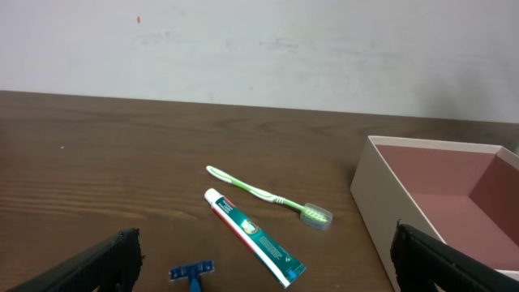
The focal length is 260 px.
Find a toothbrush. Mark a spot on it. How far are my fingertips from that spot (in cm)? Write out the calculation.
Where the fingertips would meet: pixel (257, 239), depth ≈ 9.5 cm
Toothbrush: pixel (316, 216), depth ≈ 31.7 cm
Ahead = object depth - fingertip depth = 31.7 - 9.5 = 22.2 cm
Right of the fingertips ≈ 6.8 cm
Down from the fingertips ≈ 5.0 cm
Straight-line distance = √(ahead² + right² + down²) = √(22.2² + 6.8² + 5.0²) = 23.8 cm
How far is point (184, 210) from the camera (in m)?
0.33
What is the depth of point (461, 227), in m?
0.34
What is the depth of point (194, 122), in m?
0.53
